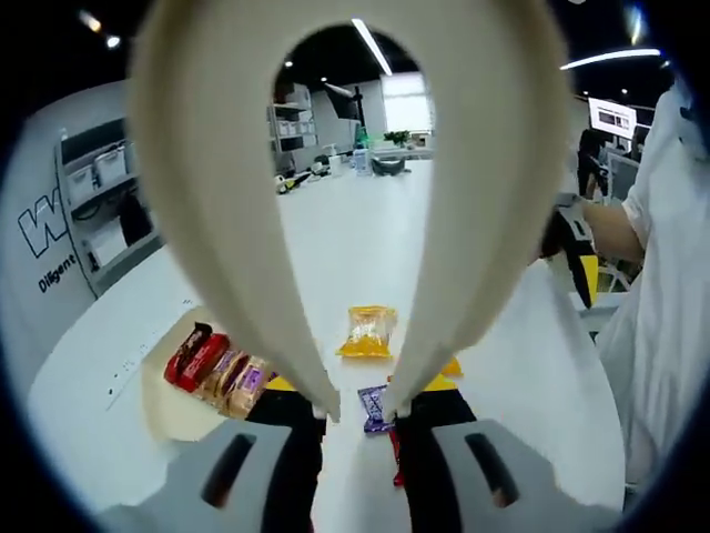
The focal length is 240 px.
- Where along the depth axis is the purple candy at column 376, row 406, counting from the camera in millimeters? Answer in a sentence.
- The camera sees the purple candy at column 376, row 406 at a depth of 158mm.
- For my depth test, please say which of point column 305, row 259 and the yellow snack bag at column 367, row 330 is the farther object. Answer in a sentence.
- In terms of distance to the camera, between point column 305, row 259 and the yellow snack bag at column 367, row 330 the larger belongs to point column 305, row 259.
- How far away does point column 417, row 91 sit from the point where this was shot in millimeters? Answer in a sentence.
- Point column 417, row 91 has a depth from the camera of 3771mm.
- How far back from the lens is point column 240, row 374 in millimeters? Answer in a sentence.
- Point column 240, row 374 has a depth from the camera of 176mm.
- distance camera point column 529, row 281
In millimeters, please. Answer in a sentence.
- From the lens, point column 529, row 281 is about 266mm away.
